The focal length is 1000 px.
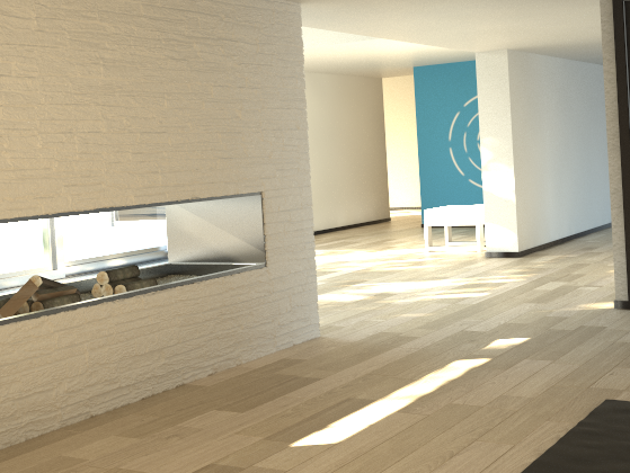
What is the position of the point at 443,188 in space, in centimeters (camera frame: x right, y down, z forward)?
(173, -65, 1346)

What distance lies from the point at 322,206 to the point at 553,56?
4.29 metres

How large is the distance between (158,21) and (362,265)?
518 cm

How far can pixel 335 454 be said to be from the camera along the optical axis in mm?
3584

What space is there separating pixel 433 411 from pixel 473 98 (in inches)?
374

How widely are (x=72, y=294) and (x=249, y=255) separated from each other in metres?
1.20

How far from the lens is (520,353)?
513 centimetres

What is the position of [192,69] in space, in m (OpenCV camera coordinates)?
(-0.61, -0.83, 4.89)

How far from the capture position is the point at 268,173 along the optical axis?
545 centimetres

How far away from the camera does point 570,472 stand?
10.6ft

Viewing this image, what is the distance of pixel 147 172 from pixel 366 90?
1046 centimetres

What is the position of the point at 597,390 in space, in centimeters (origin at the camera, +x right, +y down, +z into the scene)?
(119, 65, 429)

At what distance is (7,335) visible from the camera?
3.89 m

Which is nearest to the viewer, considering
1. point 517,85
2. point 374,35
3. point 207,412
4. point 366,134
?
point 207,412

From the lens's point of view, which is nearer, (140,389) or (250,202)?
(140,389)

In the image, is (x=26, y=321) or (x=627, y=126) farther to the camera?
(x=627, y=126)

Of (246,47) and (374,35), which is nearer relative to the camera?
(246,47)

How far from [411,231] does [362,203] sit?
1.59 meters

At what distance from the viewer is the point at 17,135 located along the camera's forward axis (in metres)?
3.93

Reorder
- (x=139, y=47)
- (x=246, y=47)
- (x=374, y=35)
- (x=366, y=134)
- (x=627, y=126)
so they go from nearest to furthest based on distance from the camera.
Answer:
(x=139, y=47)
(x=246, y=47)
(x=627, y=126)
(x=374, y=35)
(x=366, y=134)

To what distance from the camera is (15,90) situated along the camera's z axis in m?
3.92

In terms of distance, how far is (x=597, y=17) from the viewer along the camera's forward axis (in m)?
7.29

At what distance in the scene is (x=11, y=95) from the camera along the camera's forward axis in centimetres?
391
